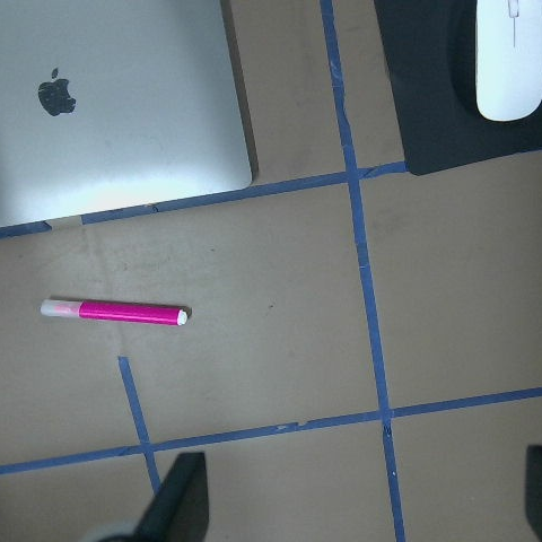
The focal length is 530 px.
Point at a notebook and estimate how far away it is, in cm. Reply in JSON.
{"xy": [97, 102], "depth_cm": 45.0}
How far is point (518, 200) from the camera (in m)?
0.479
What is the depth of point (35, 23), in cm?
43.4
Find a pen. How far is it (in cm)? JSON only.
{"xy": [114, 311], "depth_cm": 49.5}
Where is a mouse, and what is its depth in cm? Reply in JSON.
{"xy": [513, 58], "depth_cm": 42.9}
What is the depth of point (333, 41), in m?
0.445
